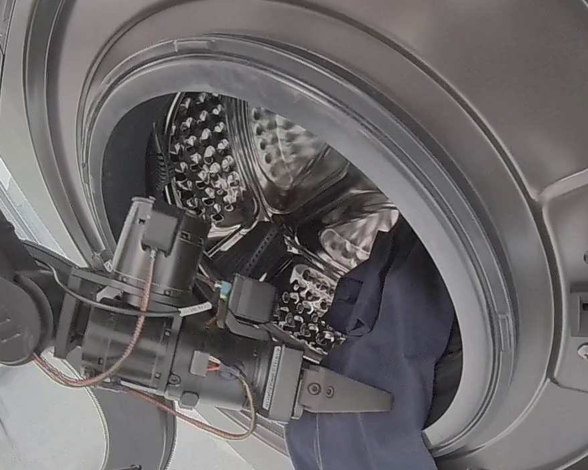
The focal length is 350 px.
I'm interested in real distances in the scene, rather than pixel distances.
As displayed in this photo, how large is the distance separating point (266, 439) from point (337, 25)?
0.421 m

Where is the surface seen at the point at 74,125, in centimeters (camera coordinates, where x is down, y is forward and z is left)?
(-8.3, 22.2, 15.5)

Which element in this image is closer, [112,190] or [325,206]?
[112,190]

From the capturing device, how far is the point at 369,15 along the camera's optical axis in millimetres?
96

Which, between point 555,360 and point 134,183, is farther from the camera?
point 134,183

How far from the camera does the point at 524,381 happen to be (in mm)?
128

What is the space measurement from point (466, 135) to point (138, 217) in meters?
0.162

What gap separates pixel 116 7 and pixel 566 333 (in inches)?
9.40

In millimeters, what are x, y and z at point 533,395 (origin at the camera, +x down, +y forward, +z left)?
(70, 129, -112)

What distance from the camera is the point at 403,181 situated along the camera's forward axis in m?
0.115

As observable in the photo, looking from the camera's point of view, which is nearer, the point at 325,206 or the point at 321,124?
the point at 321,124

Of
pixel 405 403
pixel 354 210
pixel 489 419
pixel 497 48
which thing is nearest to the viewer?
pixel 497 48

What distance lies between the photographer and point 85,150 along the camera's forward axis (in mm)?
221

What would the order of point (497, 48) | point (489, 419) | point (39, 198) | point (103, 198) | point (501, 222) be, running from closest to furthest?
point (497, 48) < point (501, 222) < point (489, 419) < point (103, 198) < point (39, 198)

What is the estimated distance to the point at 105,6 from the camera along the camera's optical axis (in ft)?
0.473

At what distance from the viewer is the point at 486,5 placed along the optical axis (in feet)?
0.248

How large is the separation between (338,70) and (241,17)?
1.67 inches

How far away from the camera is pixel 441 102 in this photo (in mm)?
99

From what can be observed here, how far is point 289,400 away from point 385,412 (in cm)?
6.7

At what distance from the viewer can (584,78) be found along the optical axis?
0.230 feet

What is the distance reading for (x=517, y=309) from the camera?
11.6cm

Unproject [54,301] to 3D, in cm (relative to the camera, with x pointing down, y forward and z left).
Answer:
(3.4, 17.2, 13.8)

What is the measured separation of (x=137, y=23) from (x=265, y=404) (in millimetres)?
214
